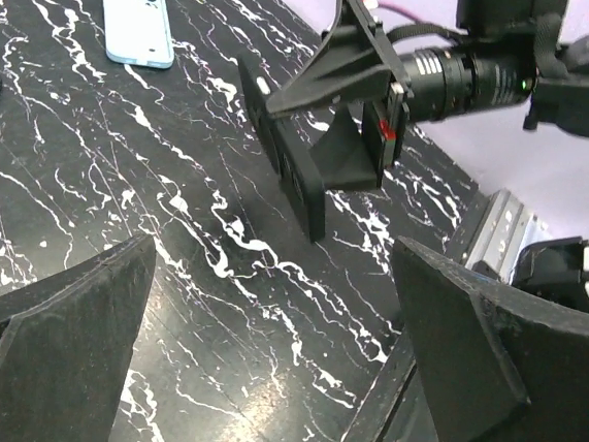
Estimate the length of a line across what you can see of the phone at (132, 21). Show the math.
Real size ≈ 8.2 cm
Edges: (105, 23), (169, 19)
Size in pixels = √((169 − 105)² + (23 − 19)²) = 64 px
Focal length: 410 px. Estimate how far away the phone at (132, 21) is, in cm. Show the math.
Distance = focal length × real size / size in pixels = 410 × 8.2 / 64 = 52.5 cm
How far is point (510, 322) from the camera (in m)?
0.076
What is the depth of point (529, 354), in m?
0.070
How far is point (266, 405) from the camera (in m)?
0.330
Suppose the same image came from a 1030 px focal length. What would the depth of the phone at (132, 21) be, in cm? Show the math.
Distance = focal length × real size / size in pixels = 1030 × 8.2 / 64 = 132.0 cm
